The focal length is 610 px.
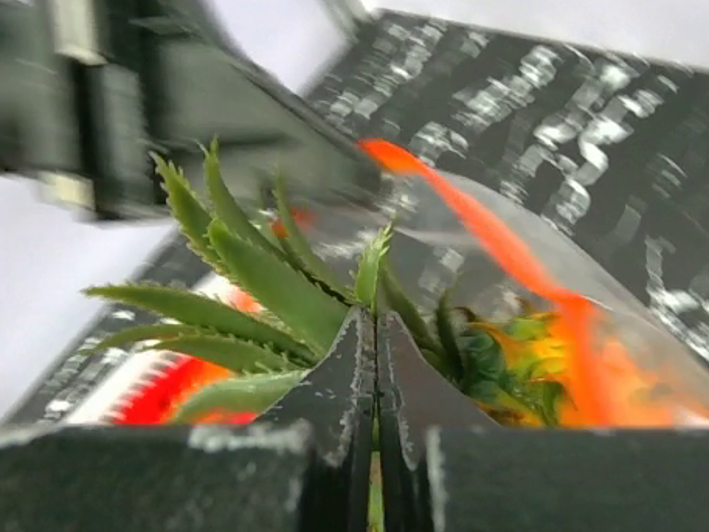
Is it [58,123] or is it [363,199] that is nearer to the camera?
[58,123]

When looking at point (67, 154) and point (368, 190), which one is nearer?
point (67, 154)

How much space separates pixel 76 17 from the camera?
0.589ft

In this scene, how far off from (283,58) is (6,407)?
53.4 cm

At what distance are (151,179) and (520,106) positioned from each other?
16.71 inches

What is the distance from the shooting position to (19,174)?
0.715 feet

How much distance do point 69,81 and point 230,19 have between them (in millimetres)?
566

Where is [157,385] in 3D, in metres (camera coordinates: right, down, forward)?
(-0.139, 0.084, 0.439)

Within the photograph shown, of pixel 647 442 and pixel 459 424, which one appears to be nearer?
pixel 647 442

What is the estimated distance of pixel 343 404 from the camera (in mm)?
89

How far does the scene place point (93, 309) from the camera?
2.324ft

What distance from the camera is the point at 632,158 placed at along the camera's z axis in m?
0.46

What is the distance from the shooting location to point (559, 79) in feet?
1.76

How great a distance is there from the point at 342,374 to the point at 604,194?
1.328ft

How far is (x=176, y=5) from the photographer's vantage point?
190 mm

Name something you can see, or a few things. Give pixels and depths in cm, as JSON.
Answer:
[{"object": "pineapple", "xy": [269, 276], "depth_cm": 15.4}]

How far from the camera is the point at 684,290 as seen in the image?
0.38 m

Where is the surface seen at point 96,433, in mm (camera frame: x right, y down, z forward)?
(-14, 9, 34)
